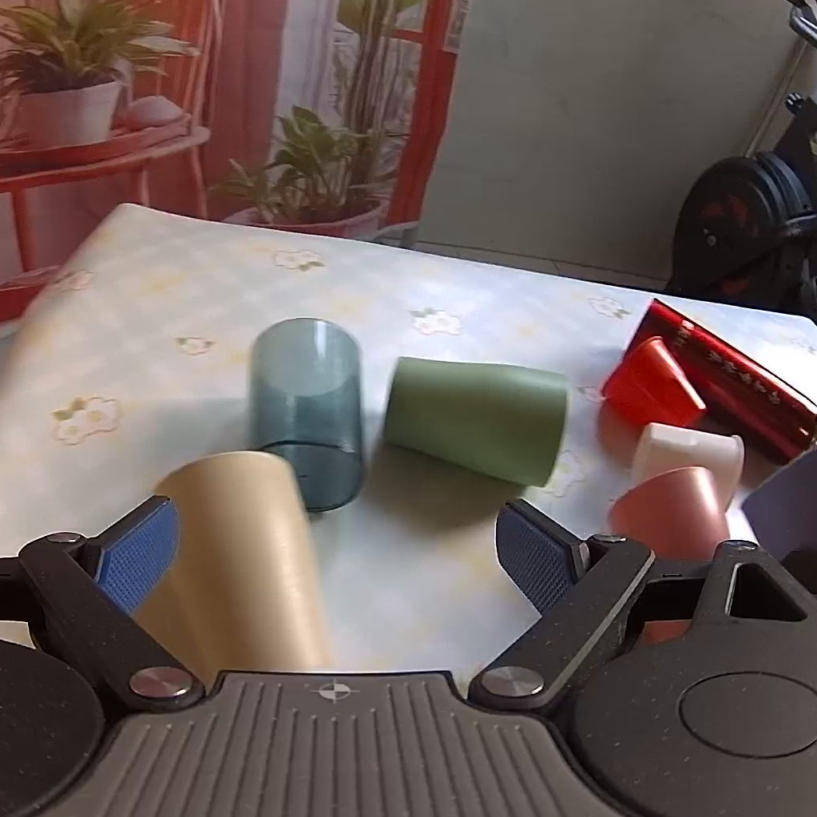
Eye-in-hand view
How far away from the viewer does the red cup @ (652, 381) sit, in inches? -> 15.3 inches
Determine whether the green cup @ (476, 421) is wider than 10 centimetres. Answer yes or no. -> no
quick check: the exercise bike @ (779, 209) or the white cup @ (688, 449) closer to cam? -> the white cup
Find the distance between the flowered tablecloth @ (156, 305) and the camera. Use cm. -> 44.6 centimetres
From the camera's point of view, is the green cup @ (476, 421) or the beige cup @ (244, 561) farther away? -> the green cup
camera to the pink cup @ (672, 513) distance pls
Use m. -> 0.281 metres
